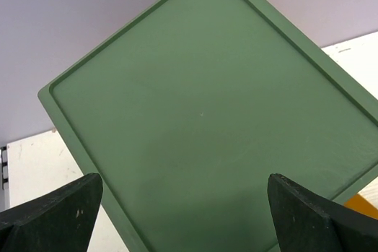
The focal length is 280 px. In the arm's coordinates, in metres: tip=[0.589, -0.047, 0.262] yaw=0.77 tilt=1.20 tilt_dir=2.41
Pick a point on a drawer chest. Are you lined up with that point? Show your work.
Drawer chest: pixel (214, 137)
Where the gripper would land if lowered straight down: (195, 189)
Offset right in the picture ~ 0.014 m
Offset up in the picture ~ 0.034 m
Picture right, in the arm's axes = (cos(yaw), sin(yaw)) = (cos(0.77), sin(0.77)) = (0.718, 0.696)
Picture up, in the arm's axes = (-sin(yaw), cos(yaw)) = (-0.696, 0.718)
Move = offset right * picture right + offset up * picture up = 0.014 * (0.718, 0.696) + 0.034 * (-0.696, 0.718) = (-0.014, 0.034) m
New position = tip + move = (0.589, -0.047) + (-0.014, 0.034) = (0.575, -0.013) m
Distance to move = sqrt((-0.014)**2 + 0.034**2) = 0.037 m
Lined up (within 0.02 m)? 0.037 >= 0.02, so no
